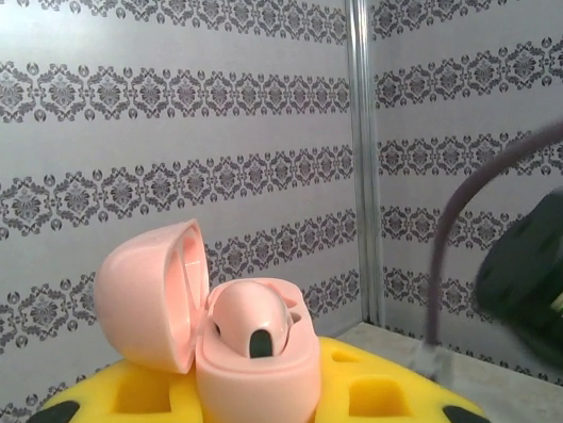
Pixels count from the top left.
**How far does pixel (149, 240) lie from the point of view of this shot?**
About 7.2 centimeters

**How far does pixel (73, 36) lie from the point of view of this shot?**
About 51.0 centimeters

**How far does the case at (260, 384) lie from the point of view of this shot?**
About 5.9 centimeters

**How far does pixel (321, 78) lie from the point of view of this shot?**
About 81.5 centimeters

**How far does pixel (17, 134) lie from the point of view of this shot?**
About 47.4 centimeters

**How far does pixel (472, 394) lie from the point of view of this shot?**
About 62.8 centimeters

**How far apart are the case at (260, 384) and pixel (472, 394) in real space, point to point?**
About 68.0 centimeters

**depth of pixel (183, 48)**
About 61.4 centimeters

